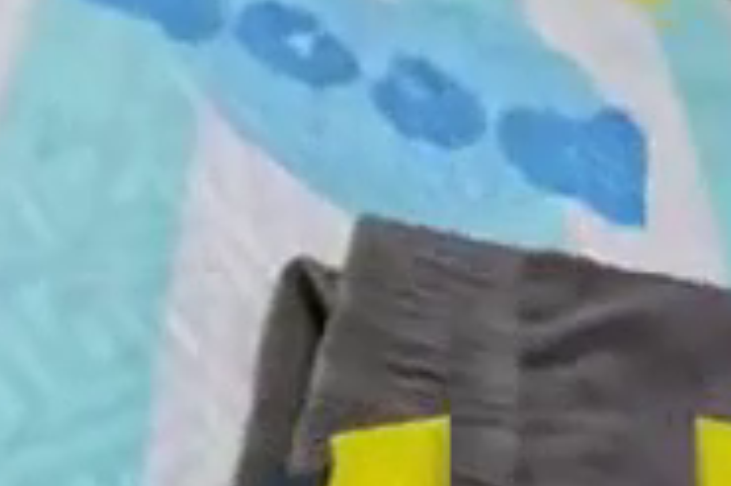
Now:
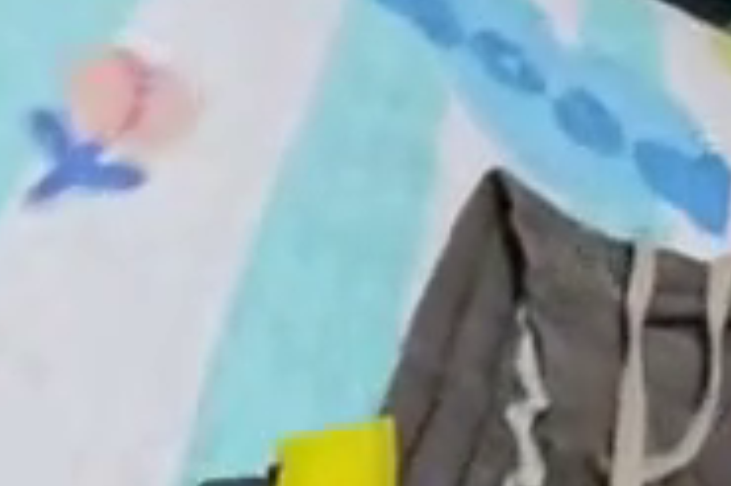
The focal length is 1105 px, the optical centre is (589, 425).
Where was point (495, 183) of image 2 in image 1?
[297, 270]
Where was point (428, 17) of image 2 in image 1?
[171, 6]
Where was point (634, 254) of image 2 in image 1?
[515, 309]
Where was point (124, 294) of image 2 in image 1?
out of view
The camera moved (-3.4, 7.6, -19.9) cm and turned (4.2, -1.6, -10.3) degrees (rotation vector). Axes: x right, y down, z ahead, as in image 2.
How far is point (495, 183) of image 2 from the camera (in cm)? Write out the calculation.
In image 1: (297, 270)
Lens distortion: too large to triangulate
Depth ≈ 56.9 cm
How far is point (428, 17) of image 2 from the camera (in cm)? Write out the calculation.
In image 1: (171, 6)
Lens distortion: too large to triangulate
Depth ≈ 64.8 cm
